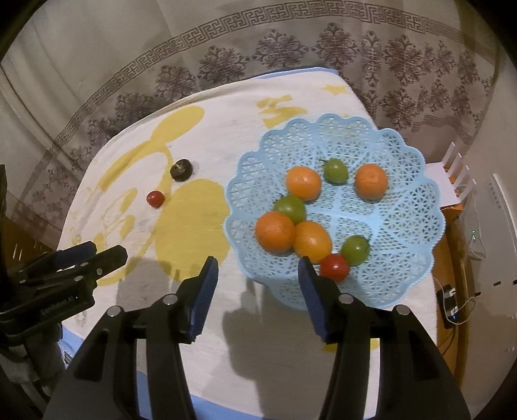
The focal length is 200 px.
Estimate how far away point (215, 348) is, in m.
0.18
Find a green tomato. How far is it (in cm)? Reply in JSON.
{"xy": [290, 208], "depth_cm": 19.2}
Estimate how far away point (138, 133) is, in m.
0.45
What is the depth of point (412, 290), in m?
0.14
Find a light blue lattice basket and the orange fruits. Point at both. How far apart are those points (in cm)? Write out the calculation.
Light blue lattice basket: at (404, 275), depth ≈ 12.4 cm
Orange fruits: at (292, 236), depth ≈ 16.8 cm
Offset across the image ≈ 9.6 cm
Depth offset = 16.8 - 12.4 = 4.4 cm
Straight-line distance = √(offset across the image² + depth offset²) = √(9.6² + 4.4²) = 10.6 cm
